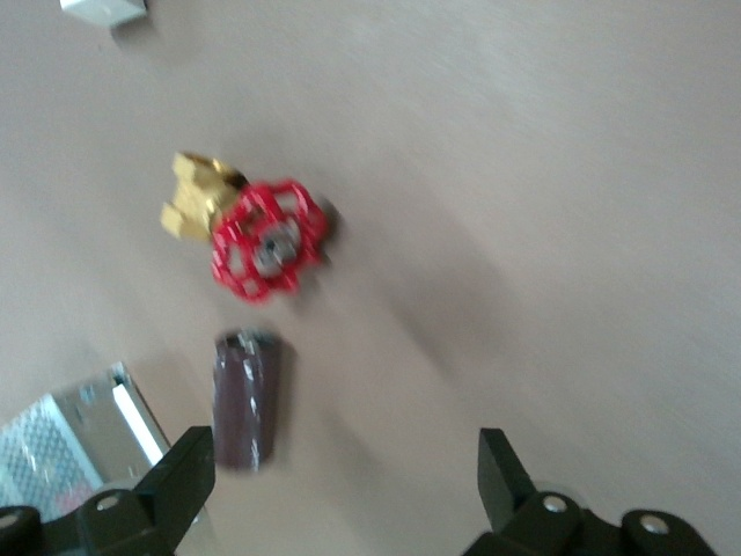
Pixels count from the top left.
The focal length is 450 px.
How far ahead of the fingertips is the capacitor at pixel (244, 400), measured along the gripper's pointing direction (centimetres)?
4.0
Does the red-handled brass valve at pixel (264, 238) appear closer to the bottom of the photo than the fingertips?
no
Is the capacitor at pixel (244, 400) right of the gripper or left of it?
left
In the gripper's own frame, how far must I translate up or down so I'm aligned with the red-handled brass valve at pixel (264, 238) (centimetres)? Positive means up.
7.8
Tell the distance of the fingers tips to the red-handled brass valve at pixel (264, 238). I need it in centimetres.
8.4
